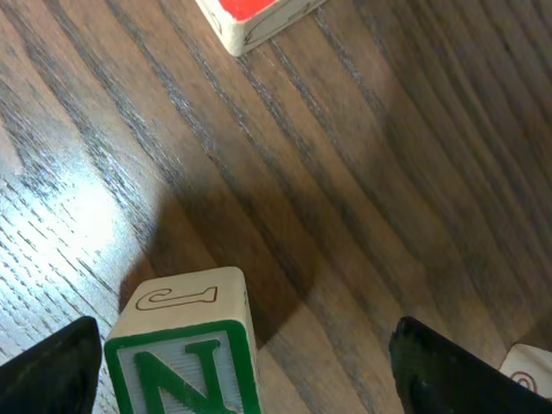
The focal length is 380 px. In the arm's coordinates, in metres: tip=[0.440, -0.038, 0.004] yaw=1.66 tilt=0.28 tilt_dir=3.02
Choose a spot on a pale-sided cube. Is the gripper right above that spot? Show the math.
Pale-sided cube: at (179, 345)
Spot straight below the gripper: (239, 339)
Error right in the picture ≈ -0.013 m
Error up in the picture ≈ 0.009 m
Picture right, in the arm's axes = (cos(yaw), sin(yaw)) = (cos(1.66), sin(1.66)) = (-0.089, 0.996)
Picture up, in the arm's axes = (-sin(yaw), cos(yaw)) = (-0.996, -0.089)
Move = error right × picture right + error up × picture up = -0.013 × (-0.089, 0.996) + 0.009 × (-0.996, -0.089) = (-0.008, -0.014) m
Target = tip + move = (0.440, -0.038) + (-0.008, -0.014) = (0.432, -0.052) m
Length of the move = √((-0.008)² + (-0.014)²) = 0.016 m
Lined up (within 0.02 m)? 0.016 < 0.02, so yes
